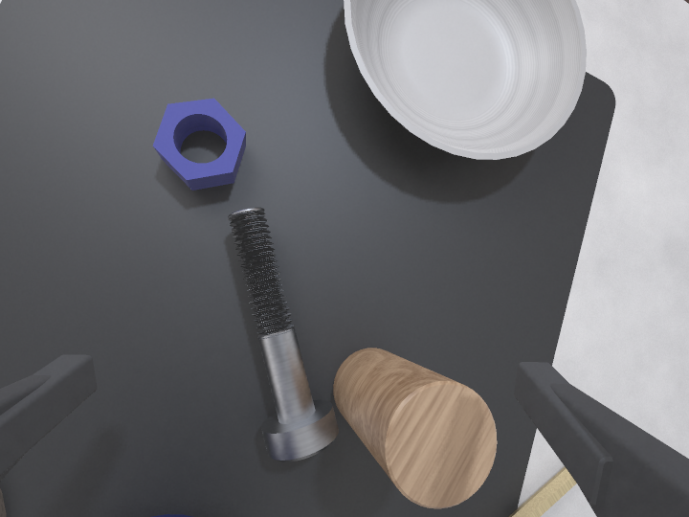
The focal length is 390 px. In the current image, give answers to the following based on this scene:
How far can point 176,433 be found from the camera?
164 mm

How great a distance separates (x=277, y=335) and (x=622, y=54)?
270mm

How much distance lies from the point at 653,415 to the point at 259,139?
0.878 ft

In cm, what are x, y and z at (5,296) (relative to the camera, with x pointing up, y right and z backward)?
(-1.5, -13.4, -15.3)

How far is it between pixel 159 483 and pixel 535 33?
285 millimetres

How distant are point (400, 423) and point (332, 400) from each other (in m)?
0.074

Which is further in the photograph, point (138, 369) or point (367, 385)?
point (138, 369)

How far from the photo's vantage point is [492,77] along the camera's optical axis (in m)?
0.211

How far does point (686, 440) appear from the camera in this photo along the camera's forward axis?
0.229 meters

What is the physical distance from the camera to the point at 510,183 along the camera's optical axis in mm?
214

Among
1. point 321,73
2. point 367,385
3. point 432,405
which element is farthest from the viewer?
point 321,73

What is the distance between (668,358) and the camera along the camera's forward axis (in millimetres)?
231

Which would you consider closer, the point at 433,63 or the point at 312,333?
the point at 312,333

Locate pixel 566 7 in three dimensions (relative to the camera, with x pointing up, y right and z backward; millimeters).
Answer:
(129, 115, -199)

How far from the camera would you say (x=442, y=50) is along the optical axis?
0.205 m

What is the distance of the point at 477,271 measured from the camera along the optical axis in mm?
204

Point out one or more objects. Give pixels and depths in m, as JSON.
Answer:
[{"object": "cylinder", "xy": [417, 426], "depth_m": 0.114}, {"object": "bolt", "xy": [280, 350], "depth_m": 0.154}, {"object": "bowl", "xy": [472, 69], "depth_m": 0.209}, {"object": "nut", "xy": [196, 121], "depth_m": 0.166}]

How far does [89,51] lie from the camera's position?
0.550ft
